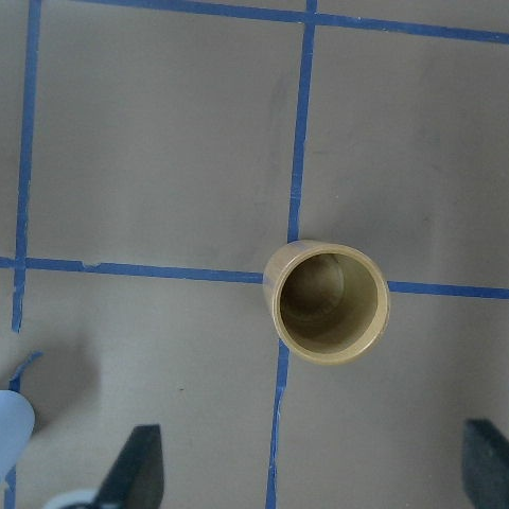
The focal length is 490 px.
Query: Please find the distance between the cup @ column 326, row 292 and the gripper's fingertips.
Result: 293 mm
